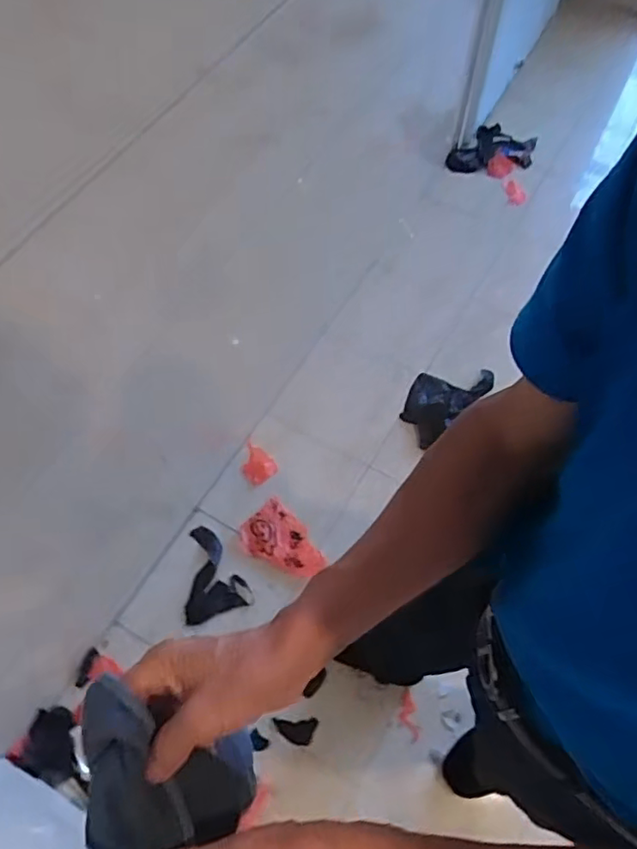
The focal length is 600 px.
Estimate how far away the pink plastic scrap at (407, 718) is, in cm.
119.9
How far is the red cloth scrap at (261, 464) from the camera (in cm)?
150.5
